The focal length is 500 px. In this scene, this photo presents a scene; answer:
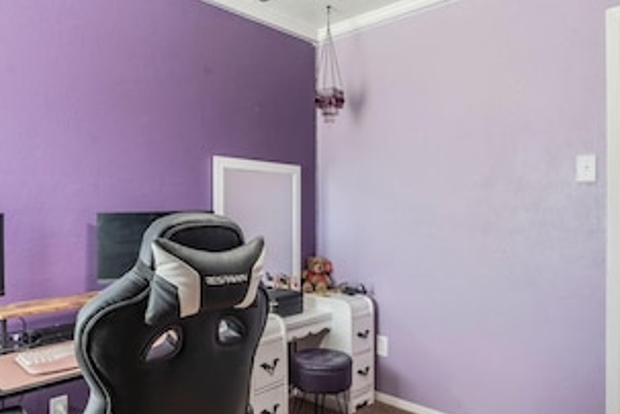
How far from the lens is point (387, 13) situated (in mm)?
3314

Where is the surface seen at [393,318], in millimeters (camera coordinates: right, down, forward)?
(530, 732, 3265)

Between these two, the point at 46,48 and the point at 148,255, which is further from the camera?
the point at 46,48

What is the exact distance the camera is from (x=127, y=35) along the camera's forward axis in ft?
8.35

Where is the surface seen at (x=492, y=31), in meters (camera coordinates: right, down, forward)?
(0.98, -0.94, 2.89)

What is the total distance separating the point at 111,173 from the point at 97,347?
1606mm

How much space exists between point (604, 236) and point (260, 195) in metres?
1.90

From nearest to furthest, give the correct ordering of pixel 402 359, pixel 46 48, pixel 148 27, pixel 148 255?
pixel 148 255 → pixel 46 48 → pixel 148 27 → pixel 402 359

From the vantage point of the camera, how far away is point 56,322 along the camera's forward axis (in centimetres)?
225

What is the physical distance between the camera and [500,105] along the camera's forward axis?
2.86 meters

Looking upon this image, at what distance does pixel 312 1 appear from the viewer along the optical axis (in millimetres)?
3200

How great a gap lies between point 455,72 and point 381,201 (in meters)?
0.89

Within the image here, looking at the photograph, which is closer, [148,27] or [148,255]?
[148,255]

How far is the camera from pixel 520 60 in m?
2.78

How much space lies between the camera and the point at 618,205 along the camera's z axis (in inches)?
96.4

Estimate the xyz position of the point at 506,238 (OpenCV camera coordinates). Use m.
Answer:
(1.06, 0.18, 2.82)

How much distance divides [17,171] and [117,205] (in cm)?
50

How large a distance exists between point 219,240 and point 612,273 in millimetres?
2045

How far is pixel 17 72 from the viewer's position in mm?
2139

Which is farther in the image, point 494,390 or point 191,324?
point 494,390

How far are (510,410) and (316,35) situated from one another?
8.88 feet

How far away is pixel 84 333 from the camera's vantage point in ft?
3.34

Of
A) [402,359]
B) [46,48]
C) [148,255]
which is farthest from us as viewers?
[402,359]
